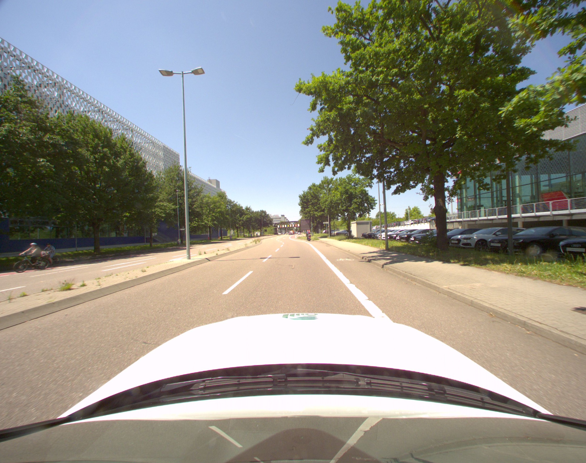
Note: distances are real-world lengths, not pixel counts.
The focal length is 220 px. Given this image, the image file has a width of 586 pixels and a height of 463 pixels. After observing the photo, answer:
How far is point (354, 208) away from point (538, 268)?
71.9 ft

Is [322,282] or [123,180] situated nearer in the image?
[322,282]

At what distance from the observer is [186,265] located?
32.2ft

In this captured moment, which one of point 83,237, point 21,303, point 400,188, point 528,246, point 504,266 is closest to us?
point 21,303

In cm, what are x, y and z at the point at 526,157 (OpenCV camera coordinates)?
(772, -241, 739)

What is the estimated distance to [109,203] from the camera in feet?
93.4

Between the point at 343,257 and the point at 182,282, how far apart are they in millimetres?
8573

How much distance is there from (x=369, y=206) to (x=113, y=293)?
91.9ft

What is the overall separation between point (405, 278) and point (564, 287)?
3.17 metres

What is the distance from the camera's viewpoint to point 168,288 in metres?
6.18

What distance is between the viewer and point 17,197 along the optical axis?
57.0 feet

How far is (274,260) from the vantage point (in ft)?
39.2

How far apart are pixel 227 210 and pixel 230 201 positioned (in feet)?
39.6

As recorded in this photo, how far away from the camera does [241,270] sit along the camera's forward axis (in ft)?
29.3

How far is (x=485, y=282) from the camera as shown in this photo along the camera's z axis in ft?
17.6

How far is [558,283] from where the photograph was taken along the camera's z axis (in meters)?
4.88

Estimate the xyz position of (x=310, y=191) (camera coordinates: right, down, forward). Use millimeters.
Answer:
(3058, -8800, 50191)

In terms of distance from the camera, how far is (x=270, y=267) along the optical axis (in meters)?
9.43

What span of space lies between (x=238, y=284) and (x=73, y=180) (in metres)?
28.3

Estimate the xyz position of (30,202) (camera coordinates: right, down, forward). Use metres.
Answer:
(-21.23, -2.19, 17.47)

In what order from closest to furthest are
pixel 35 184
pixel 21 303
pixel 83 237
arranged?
pixel 21 303 < pixel 35 184 < pixel 83 237

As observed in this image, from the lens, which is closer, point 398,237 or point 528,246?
point 528,246
